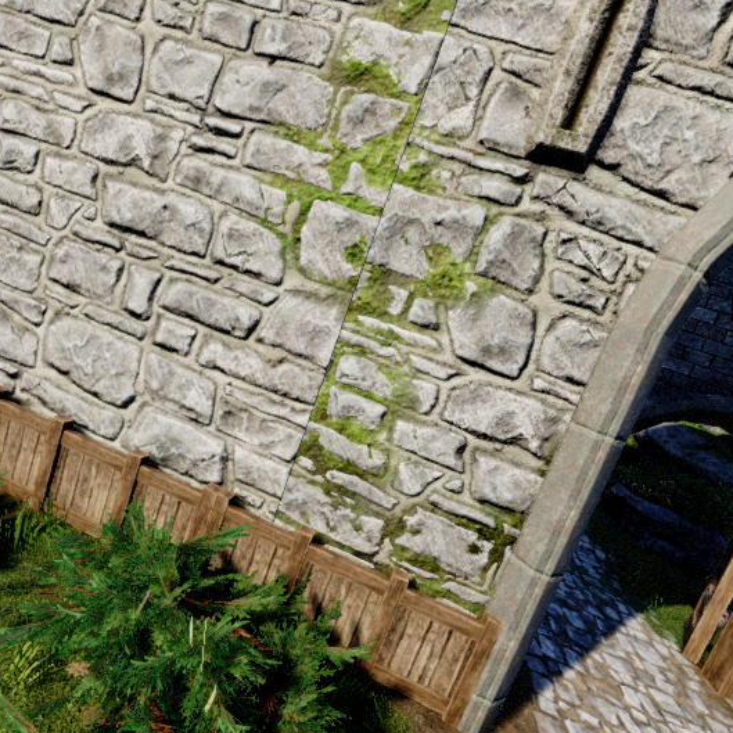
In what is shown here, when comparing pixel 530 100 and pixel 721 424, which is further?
pixel 721 424

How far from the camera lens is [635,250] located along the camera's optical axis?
3.93 meters

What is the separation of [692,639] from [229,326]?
328 inches

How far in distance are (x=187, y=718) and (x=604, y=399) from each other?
378 centimetres

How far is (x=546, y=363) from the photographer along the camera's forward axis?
411cm

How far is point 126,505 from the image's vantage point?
4664 mm

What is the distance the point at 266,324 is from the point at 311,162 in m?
1.65

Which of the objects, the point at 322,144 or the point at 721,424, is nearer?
the point at 322,144

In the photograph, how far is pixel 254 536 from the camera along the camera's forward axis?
4.54m

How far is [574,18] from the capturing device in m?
3.80

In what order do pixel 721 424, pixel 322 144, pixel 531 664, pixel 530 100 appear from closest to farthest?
pixel 530 100 → pixel 322 144 → pixel 531 664 → pixel 721 424

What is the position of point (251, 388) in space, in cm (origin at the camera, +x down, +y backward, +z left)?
(23, -460, 122)

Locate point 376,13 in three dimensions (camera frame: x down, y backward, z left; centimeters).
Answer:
(-328, -410, -8)

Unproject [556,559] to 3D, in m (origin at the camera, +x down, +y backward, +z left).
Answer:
(1.69, -4.01, -1.65)

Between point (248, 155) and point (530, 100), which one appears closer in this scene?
point (530, 100)

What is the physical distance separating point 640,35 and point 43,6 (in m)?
5.92

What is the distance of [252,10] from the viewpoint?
4.27 meters

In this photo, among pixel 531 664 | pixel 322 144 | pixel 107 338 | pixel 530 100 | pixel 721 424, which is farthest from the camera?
pixel 721 424

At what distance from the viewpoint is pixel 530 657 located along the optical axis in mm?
5788

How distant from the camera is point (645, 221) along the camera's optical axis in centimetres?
390

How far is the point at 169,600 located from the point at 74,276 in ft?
12.3

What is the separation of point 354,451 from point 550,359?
2.03 meters

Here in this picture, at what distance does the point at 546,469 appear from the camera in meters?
4.21
